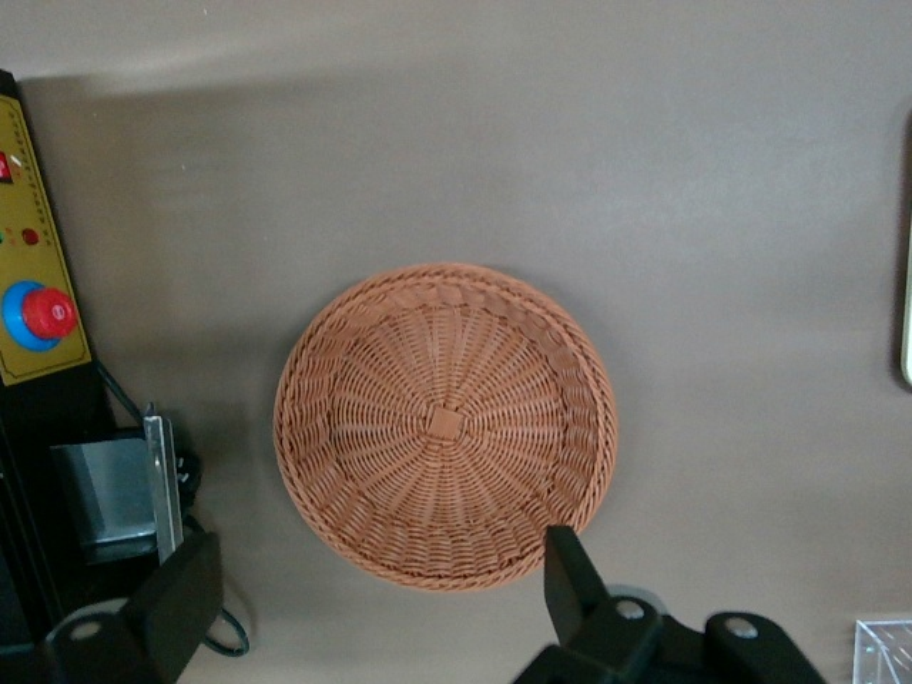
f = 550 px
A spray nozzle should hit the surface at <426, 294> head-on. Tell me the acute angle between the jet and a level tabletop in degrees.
30
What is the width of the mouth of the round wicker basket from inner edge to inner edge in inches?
10.7
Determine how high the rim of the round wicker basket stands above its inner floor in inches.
1.9
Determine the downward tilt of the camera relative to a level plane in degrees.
80
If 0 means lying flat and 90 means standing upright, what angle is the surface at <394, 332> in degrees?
8
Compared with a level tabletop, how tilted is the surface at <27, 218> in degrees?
89
